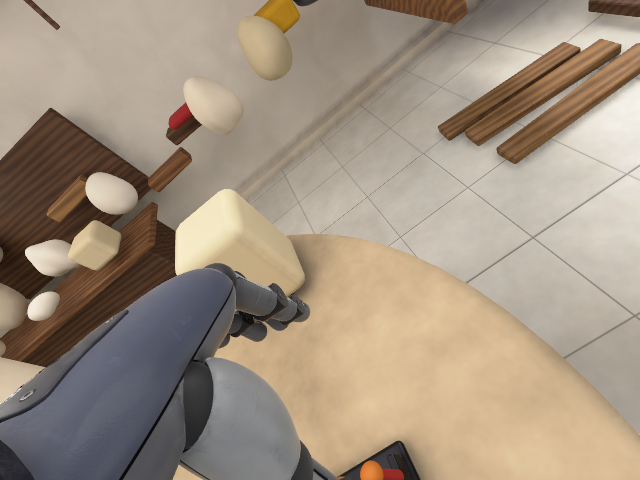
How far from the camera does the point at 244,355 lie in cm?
77.3

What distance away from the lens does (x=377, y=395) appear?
55.5 cm

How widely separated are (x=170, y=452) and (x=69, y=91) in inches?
102.26

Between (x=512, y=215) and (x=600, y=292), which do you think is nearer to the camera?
(x=600, y=292)

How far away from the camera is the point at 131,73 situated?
6.605 ft

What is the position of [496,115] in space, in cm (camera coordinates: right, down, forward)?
(90.2, -63.6, 165.0)

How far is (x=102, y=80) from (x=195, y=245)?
199.8 centimetres

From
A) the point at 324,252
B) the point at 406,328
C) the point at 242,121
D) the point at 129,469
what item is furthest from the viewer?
the point at 242,121

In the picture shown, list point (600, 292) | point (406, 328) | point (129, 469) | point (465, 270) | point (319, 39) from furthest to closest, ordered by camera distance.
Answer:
point (319, 39), point (465, 270), point (600, 292), point (406, 328), point (129, 469)

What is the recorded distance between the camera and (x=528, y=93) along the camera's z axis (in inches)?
63.40

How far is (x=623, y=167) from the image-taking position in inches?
48.86

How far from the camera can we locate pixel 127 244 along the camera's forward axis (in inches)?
79.66

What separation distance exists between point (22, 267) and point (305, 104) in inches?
95.56

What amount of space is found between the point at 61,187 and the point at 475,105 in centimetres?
260.9

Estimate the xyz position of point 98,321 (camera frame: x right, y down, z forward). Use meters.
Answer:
(-1.483, 0.546, 2.161)

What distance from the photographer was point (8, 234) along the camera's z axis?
7.232ft

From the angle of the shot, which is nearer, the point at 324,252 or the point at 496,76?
the point at 324,252

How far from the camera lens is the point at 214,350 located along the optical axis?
10.4 centimetres

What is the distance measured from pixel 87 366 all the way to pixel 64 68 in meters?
2.546

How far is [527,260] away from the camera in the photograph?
1.258 meters

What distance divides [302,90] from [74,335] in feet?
7.661

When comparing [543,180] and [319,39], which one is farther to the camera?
[319,39]

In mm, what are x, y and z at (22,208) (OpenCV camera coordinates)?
(-1964, -208, 2131)
